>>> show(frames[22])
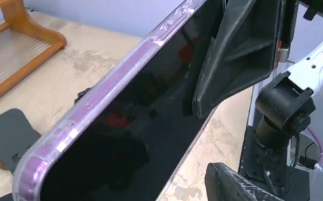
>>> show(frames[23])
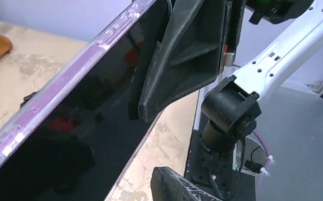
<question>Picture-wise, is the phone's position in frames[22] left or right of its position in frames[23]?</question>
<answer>right</answer>
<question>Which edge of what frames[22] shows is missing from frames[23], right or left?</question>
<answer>left</answer>
